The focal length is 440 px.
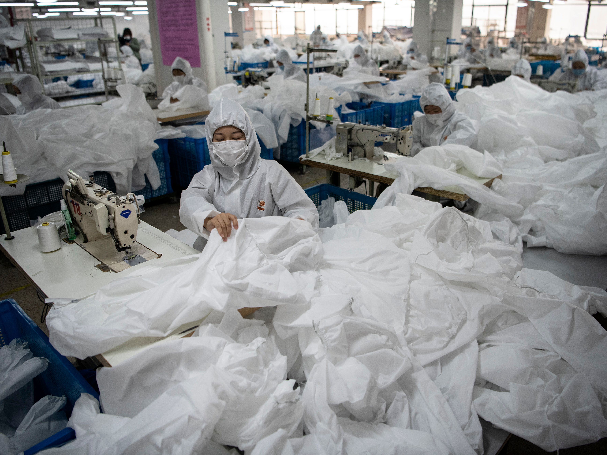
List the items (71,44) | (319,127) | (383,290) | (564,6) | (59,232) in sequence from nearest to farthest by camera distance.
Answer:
(383,290)
(59,232)
(319,127)
(71,44)
(564,6)

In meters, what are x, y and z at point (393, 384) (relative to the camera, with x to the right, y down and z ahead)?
(0.31, 0.54, 1.51)

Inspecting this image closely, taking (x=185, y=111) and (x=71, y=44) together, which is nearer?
(x=185, y=111)

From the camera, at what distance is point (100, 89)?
9498 millimetres

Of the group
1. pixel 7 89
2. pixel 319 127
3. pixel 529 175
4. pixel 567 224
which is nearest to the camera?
pixel 567 224

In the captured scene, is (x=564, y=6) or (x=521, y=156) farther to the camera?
(x=564, y=6)

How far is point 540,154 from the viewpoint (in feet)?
13.6

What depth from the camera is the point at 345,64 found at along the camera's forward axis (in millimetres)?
8683

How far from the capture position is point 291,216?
2.27 metres

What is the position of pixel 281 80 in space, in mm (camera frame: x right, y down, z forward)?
(-283, -1866, 5604)

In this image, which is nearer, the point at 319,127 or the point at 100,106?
the point at 100,106

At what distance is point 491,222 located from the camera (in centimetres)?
299

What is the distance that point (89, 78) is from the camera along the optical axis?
1057 centimetres

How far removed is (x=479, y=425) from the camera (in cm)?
144

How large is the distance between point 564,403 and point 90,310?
166 cm

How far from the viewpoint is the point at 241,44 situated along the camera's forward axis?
15126 millimetres

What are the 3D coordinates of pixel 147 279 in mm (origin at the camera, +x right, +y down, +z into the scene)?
(-575, 193, 1642)

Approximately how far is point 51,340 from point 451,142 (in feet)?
10.6

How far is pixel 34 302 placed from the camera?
3.05 m

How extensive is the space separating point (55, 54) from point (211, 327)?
951 cm

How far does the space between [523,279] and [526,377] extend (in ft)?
2.43

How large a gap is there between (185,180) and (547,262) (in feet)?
11.9

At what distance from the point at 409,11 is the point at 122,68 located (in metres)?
13.3
